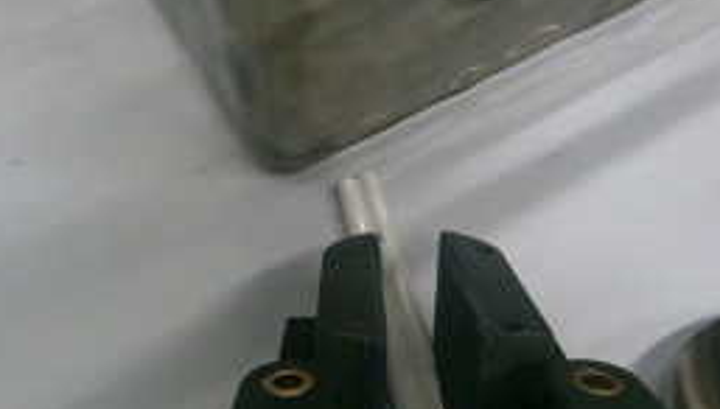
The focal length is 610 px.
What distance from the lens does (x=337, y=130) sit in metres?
0.121

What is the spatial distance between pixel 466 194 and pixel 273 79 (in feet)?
0.161

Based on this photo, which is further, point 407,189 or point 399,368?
point 407,189

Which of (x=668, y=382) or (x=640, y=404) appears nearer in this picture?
(x=640, y=404)

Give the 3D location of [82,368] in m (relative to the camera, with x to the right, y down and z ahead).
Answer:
(-0.050, 0.030, 0.107)

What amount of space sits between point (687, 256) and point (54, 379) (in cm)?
12.5

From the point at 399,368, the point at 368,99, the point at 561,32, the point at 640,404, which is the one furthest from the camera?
the point at 561,32

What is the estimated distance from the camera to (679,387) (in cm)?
10.9

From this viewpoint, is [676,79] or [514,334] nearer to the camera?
[514,334]

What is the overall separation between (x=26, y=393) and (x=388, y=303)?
2.61 inches

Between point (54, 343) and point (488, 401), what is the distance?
80 mm

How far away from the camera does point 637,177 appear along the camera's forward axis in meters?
0.131

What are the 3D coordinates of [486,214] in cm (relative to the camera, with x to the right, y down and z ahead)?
(2.6, 0.2, 12.5)

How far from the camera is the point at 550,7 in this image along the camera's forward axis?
126 millimetres

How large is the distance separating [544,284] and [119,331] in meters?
0.082

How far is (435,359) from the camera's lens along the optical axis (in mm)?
94

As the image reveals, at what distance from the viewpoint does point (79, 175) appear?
0.403 feet

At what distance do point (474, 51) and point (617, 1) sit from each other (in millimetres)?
44

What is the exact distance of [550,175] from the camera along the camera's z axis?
13.0cm

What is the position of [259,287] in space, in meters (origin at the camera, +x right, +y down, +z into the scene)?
(-0.019, 0.016, 0.116)

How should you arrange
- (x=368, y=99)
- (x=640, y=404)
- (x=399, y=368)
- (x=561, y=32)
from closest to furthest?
(x=640, y=404)
(x=399, y=368)
(x=368, y=99)
(x=561, y=32)

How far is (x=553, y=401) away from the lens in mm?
65

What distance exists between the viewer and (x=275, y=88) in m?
0.100
